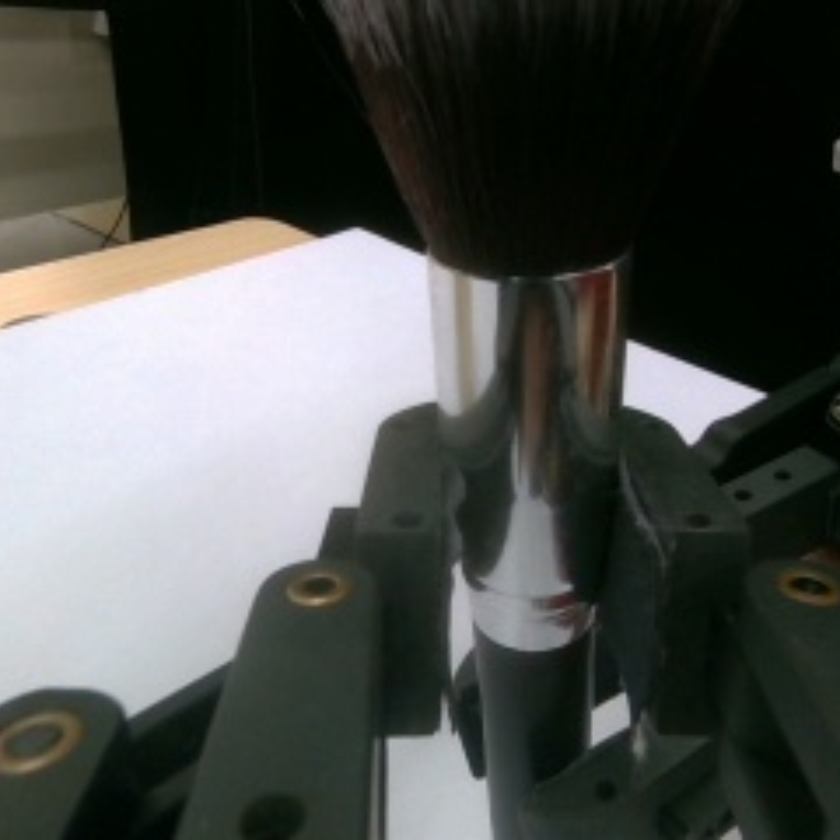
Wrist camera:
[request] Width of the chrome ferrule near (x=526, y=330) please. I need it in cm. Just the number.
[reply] 1.9
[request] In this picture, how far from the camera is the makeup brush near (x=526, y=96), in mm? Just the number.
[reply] 59
